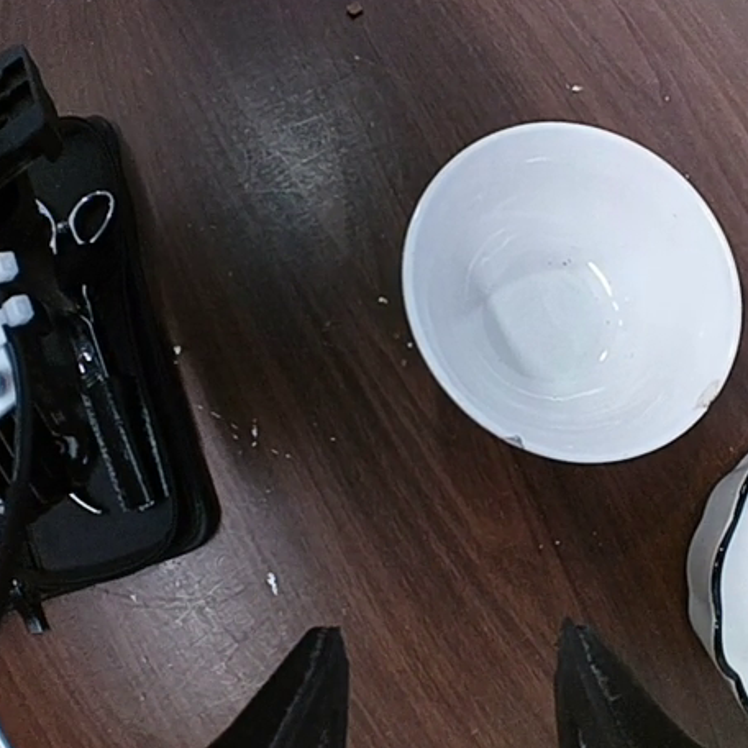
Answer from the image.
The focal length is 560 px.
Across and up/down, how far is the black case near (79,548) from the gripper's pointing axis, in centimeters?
15.5 centimeters left / 6.4 centimeters down.

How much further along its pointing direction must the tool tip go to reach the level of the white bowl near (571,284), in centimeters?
15.8 centimeters.

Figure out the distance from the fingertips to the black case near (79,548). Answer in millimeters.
185 millimeters.

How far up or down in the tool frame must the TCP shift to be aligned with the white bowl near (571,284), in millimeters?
23 millimeters up.

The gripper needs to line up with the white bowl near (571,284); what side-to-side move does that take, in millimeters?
51 millimeters right.

